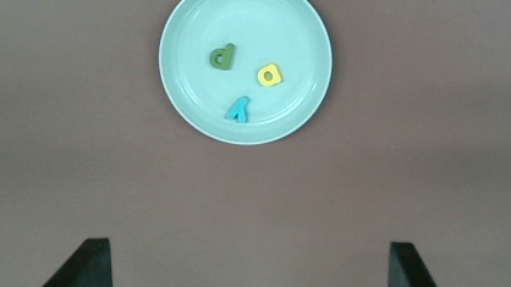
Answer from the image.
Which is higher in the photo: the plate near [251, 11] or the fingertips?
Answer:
the plate near [251, 11]
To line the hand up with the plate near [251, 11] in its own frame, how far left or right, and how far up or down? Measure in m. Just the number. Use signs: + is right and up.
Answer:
-0.025, 0.094
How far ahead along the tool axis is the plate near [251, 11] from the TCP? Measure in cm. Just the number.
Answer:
39.8
